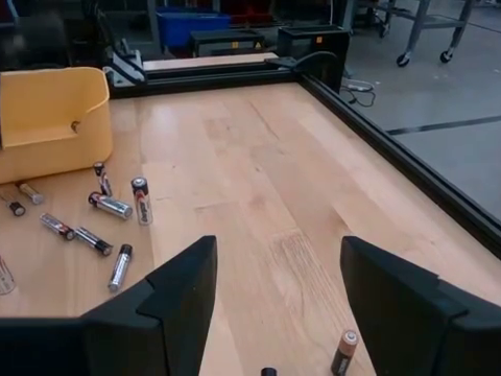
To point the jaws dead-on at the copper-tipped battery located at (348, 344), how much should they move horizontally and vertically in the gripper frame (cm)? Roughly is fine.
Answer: It's 5 cm right and 11 cm down.
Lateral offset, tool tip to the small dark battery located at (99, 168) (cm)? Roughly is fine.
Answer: Around 16 cm left.
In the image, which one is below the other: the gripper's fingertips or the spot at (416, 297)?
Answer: The spot at (416, 297) appears below the gripper's fingertips in the image.
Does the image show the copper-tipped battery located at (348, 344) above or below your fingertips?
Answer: The copper-tipped battery located at (348, 344) appears below the fingertips in the image.
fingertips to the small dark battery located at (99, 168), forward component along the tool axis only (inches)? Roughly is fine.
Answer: About 9 in, forward only.
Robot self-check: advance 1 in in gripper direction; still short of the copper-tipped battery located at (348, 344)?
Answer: Yes.
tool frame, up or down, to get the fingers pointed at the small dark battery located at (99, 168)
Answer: The gripper should go down.
